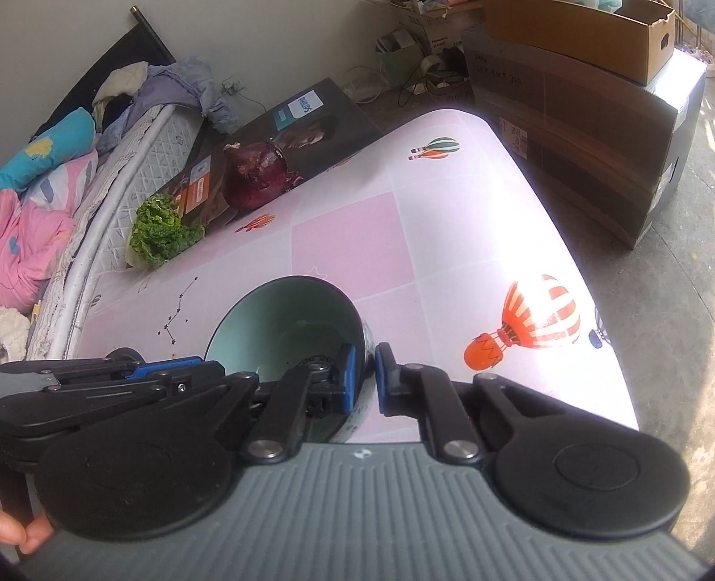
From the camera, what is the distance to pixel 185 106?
107.9cm

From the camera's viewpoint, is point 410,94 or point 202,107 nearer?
point 202,107

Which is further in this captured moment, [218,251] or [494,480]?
[218,251]

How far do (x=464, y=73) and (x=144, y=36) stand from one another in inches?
56.69

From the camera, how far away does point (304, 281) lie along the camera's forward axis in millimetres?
180

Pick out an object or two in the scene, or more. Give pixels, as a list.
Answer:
- bed [40, 187]

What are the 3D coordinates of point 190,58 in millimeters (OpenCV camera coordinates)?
(-746, -931, 1085)

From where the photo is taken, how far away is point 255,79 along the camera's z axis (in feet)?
4.549

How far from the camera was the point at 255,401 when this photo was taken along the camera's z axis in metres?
0.085

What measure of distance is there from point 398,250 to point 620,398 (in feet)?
0.645

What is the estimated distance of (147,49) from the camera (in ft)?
3.483

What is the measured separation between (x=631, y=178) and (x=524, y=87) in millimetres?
311

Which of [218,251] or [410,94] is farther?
[410,94]

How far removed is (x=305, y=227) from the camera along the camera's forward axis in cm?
30.1

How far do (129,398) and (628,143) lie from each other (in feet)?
2.465

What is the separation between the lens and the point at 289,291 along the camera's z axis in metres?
0.187

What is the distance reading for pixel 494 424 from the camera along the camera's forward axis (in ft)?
0.226

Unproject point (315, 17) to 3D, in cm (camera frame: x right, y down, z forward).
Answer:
(-21.8, -117.5, 119.4)
